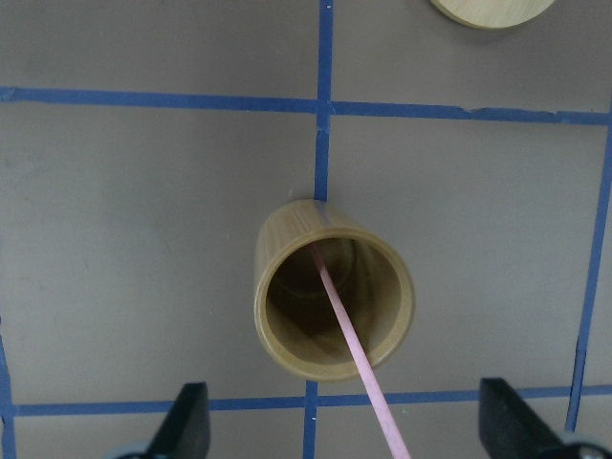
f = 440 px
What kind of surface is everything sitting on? Grey surface with blue grid lines
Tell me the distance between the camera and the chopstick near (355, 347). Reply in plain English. The chopstick near (355, 347) is at a depth of 234 millimeters.
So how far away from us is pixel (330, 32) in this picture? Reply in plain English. The camera is separated from pixel (330, 32) by 319 millimeters.
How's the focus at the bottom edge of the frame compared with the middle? Blurry at the bottom, sharper in the middle
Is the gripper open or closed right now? Open
